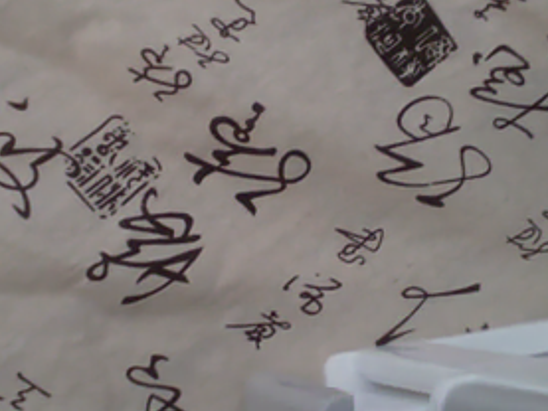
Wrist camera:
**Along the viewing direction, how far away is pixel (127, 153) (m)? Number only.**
0.328

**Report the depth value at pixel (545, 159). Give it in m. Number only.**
0.373

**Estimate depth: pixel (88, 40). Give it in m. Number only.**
0.326

